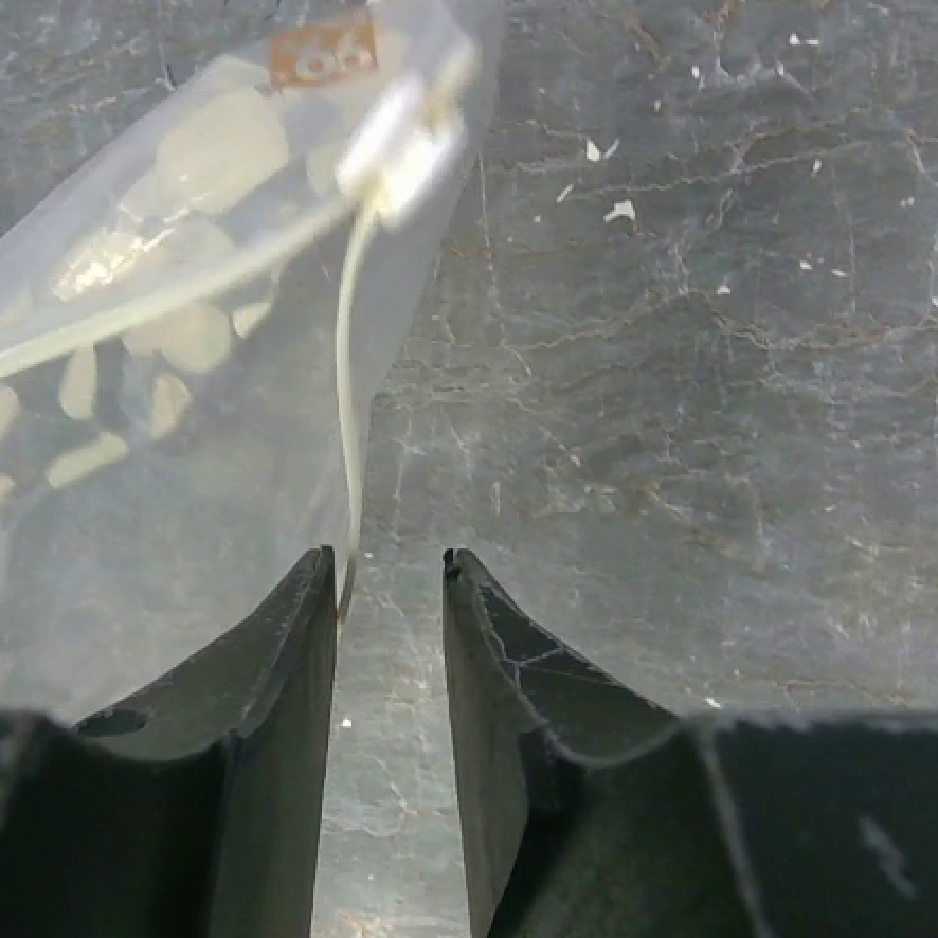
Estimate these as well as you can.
| the bag at (x=104, y=441) horizontal side vs hand | left |
| tool tip to the bag at (x=104, y=441) along axis (inches) | 7.0 |
